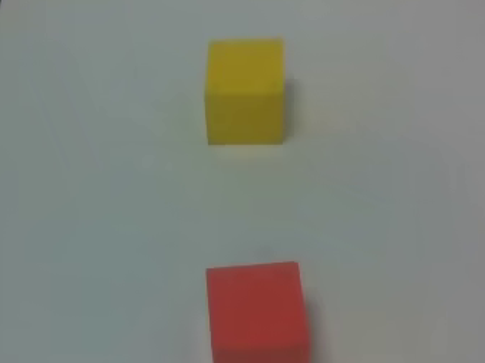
**Which of the red cube at pixel (257, 323) or the yellow cube at pixel (247, 89) is the shorter distance from the camera?**
The red cube.

**Would a 0.091 m slot accommodate the yellow cube at pixel (247, 89) widthwise? Return a boolean.**
True

